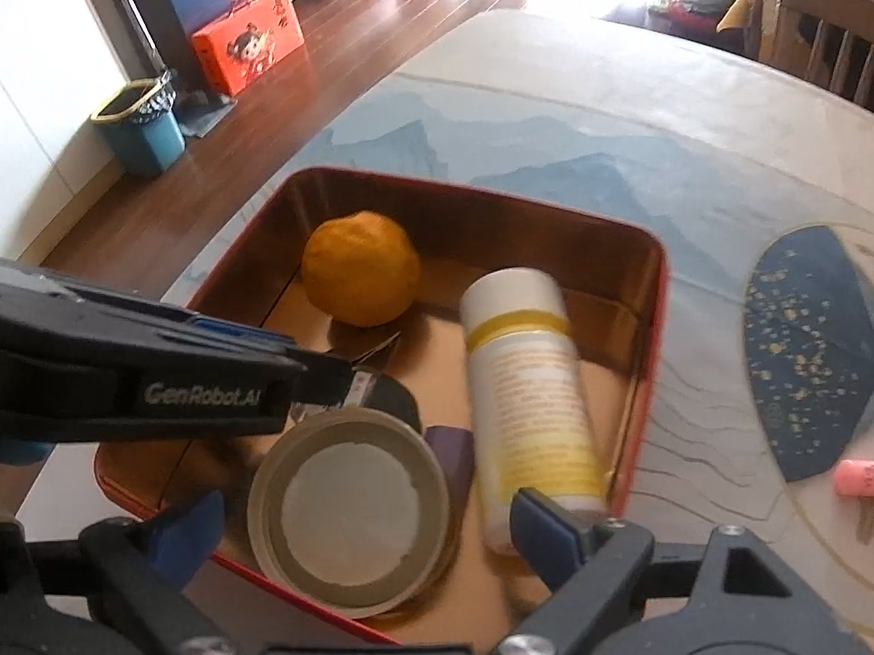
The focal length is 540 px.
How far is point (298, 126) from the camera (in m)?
1.73
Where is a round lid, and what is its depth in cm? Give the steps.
Location: (350, 513)
Edges: (260, 464), (444, 550)
Size in the image = sqrt((444 - 260)**2 + (550 - 464)**2) = 203 px
Physical size ~ 7.5 cm
Depth = focal length * physical size / size in the image = 540 * 7.5 / 203 = 20.0 cm
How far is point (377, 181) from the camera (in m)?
0.25
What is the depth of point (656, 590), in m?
0.08
